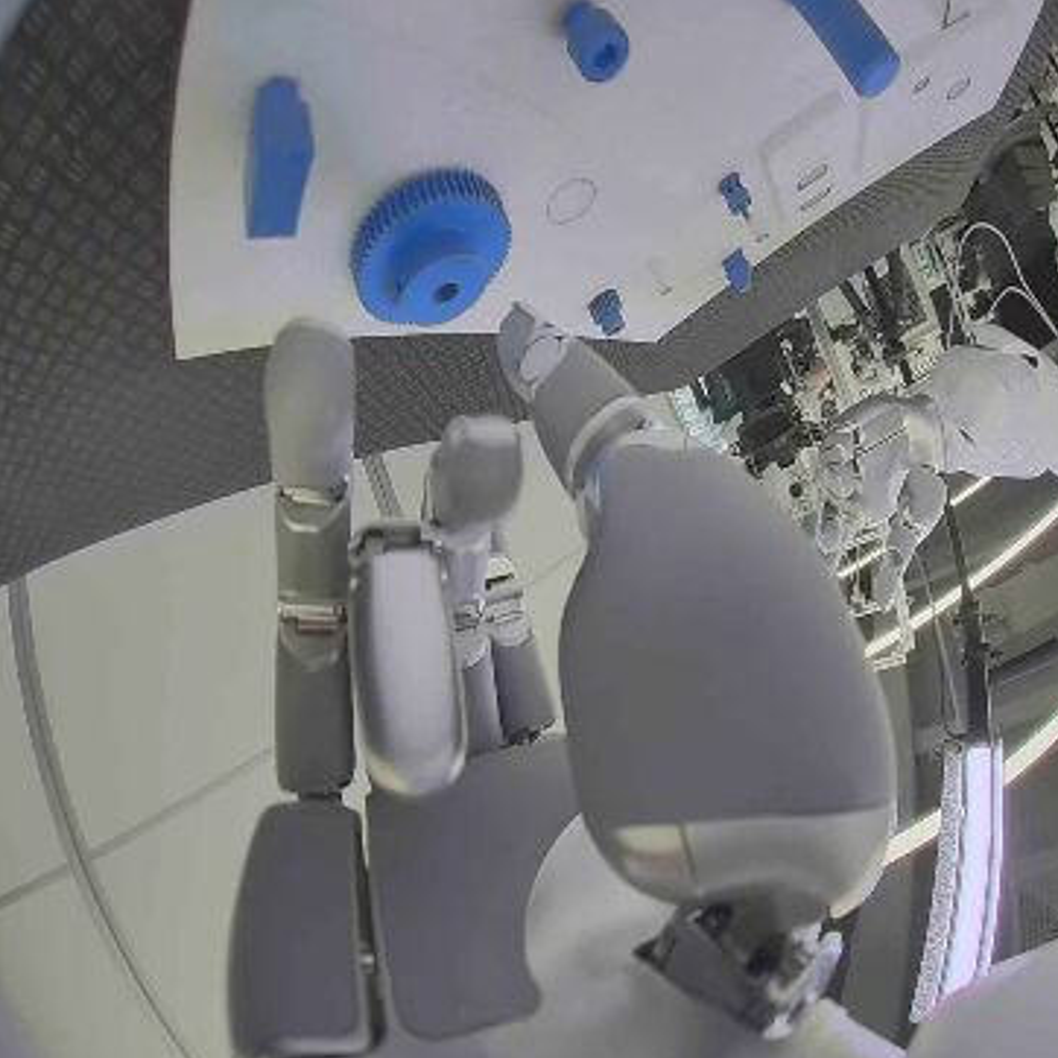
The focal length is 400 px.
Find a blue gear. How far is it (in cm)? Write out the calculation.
Location: (434, 244)
Edges: (431, 173), (431, 322)
Size in the image = 322 − 173 = 149 px
Real size ≈ 4.7 cm
Distance = focal length × real size / size in the image = 400 × 4.7 / 149 = 12.6 cm
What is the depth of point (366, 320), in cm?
15.7
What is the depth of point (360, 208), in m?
0.104
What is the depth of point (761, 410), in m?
1.800
